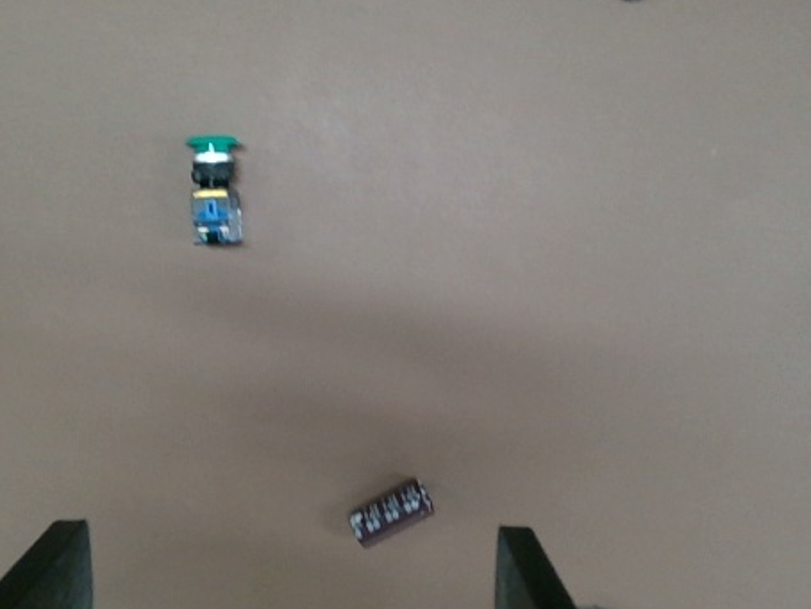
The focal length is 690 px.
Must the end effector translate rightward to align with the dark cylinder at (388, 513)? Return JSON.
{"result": true}
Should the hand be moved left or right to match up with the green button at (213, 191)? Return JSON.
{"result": "left"}
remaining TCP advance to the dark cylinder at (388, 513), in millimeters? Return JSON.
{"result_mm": 359}
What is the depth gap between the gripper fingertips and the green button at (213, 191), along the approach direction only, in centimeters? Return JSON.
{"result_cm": 34.4}
